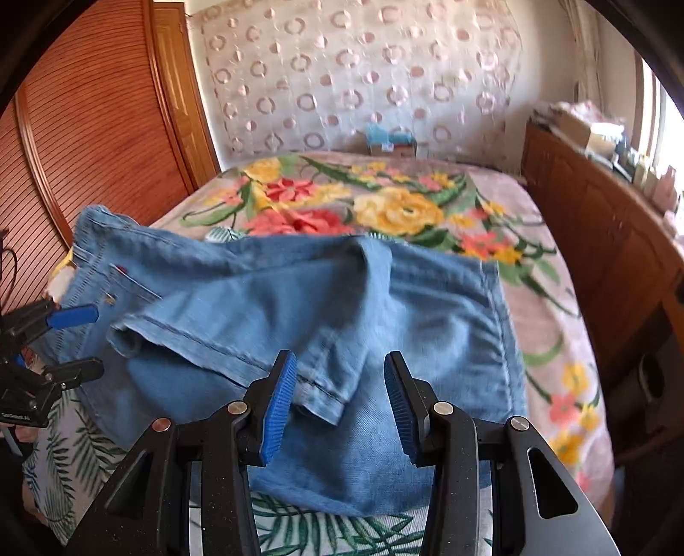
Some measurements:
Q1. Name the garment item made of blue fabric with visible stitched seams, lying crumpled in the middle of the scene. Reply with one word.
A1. Jeans

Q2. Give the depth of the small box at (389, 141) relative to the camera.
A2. 59.2 inches

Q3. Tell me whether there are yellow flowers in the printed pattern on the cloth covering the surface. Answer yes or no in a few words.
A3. Yes, there are yellow flowers.

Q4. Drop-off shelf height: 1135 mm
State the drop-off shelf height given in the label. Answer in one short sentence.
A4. The drop-off shelf height is 1135 mm.

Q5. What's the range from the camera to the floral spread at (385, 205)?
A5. 34.1 inches

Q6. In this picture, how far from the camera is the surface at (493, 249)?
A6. 26.4 inches

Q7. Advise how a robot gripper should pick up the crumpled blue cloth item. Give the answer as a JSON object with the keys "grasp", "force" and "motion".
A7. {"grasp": "pinch a raised fold or a free edge between the fingertips", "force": "firm enough to keep the thick fabric from slipping", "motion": "lift slowly so the cloth underneath is not dragged along"}

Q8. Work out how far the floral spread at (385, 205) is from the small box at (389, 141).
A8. 37.2 inches

